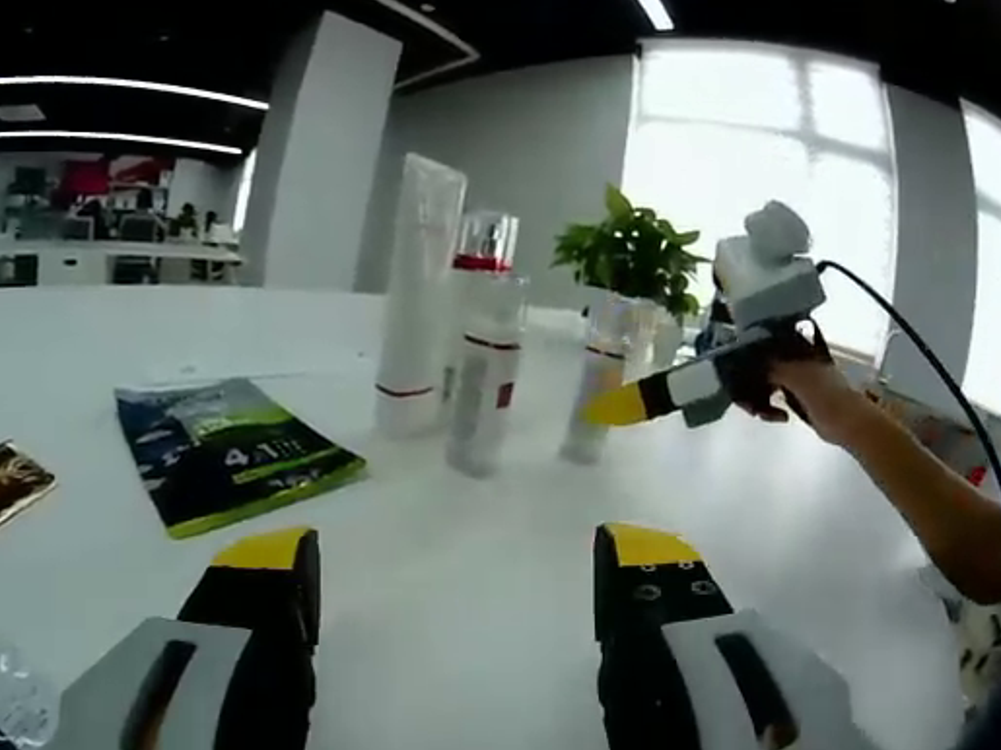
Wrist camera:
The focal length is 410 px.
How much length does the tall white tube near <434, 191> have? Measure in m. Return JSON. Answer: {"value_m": 0.180}
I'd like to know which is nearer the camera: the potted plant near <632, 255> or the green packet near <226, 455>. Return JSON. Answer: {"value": "green packet"}
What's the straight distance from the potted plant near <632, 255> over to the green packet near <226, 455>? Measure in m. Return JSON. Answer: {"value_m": 0.851}
